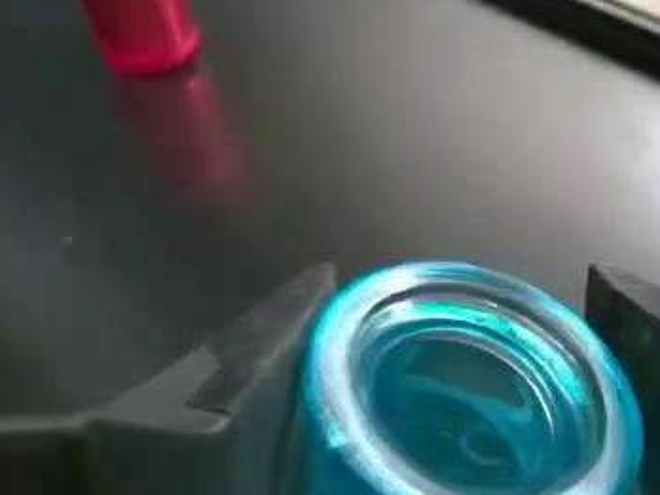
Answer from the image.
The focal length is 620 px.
Q: Could the gripper sweep through the whole left half of the photo and hit the blue vase?
1) no
2) yes
A: 1
Q: From the middle of the image, which direction, right or left, should a sideways sweep go so that it meets the blue vase on its way to the border?
1) left
2) right
A: 2
